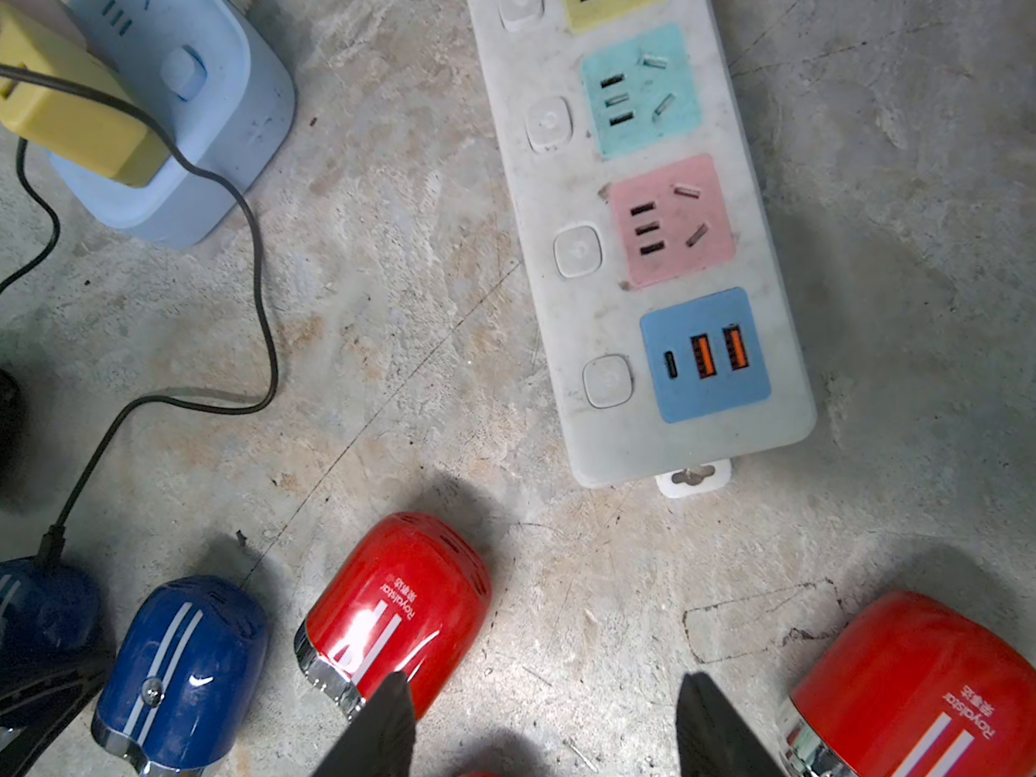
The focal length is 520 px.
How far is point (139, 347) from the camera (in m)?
0.243
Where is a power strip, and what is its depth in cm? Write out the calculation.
Location: (619, 445)
Edges: (519, 234), (756, 180)
Apparent span = √((756 - 519)² + (234 - 180)²) = 243 px
True span ≈ 7.7 cm
Depth = focal length × true span / apparent span = 520 × 7.7 / 243 = 16.5 cm
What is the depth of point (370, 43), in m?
0.224
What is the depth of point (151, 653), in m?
0.208
